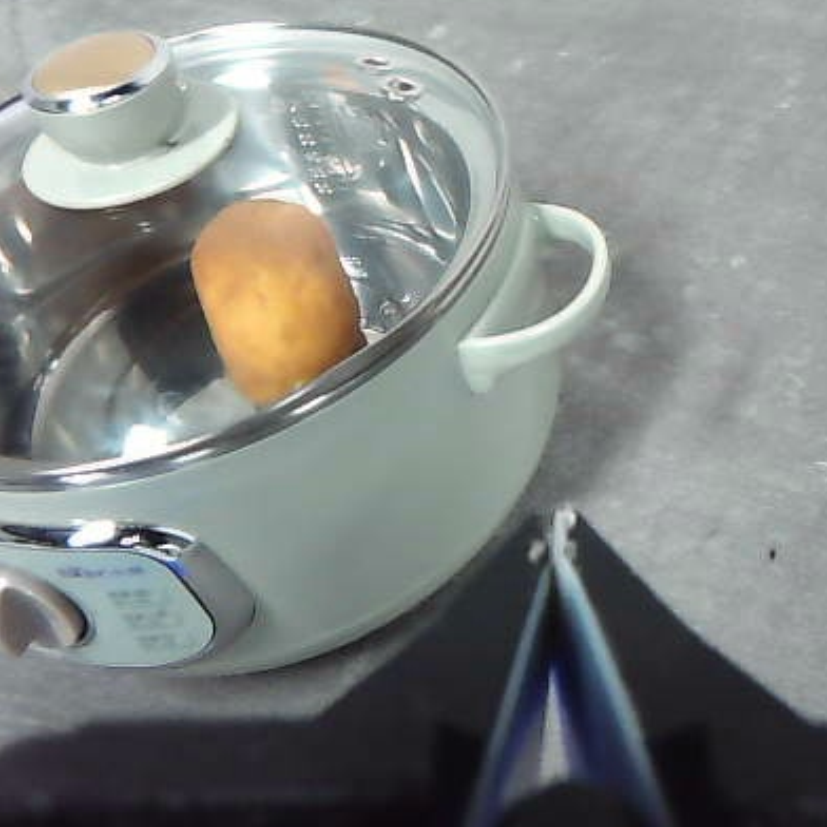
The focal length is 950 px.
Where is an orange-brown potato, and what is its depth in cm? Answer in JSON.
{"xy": [275, 294], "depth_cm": 34.6}
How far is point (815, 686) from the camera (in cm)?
33.1
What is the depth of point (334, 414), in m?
0.27
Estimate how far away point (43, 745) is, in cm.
5.6
